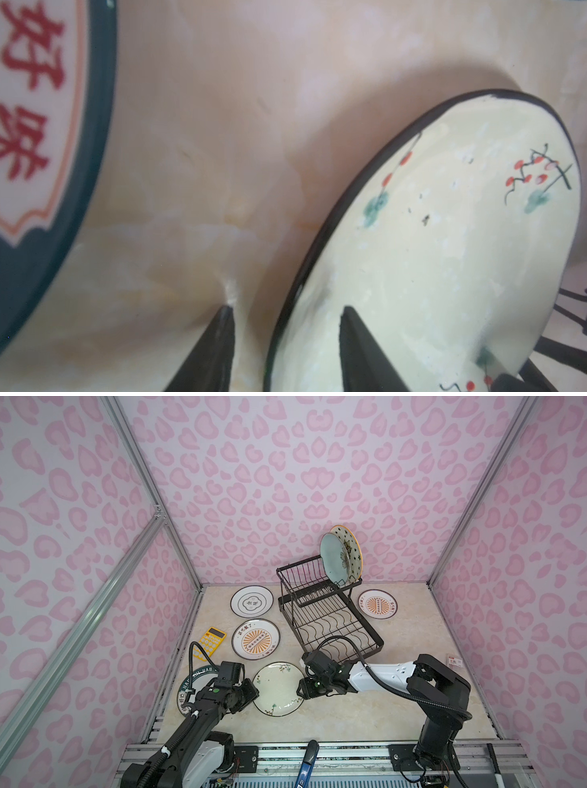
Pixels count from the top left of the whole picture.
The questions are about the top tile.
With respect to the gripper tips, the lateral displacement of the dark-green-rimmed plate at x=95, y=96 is 0.035 meters to the left.
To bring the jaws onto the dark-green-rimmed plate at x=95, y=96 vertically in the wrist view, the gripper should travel 0.077 meters up.
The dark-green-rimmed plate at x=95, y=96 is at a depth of 0.051 meters.
